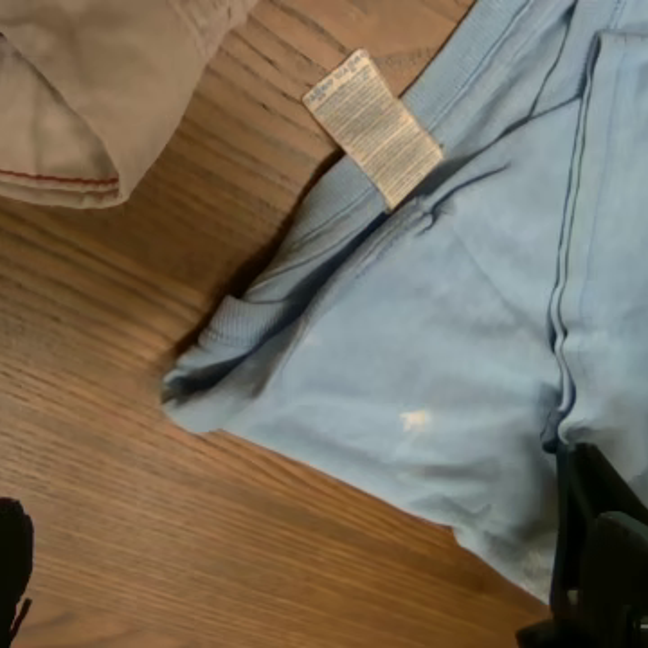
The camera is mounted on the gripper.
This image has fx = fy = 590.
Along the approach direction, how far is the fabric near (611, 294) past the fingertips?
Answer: Approximately 15.4 cm
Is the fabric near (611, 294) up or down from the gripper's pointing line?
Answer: Down
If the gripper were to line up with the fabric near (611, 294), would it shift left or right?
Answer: Right
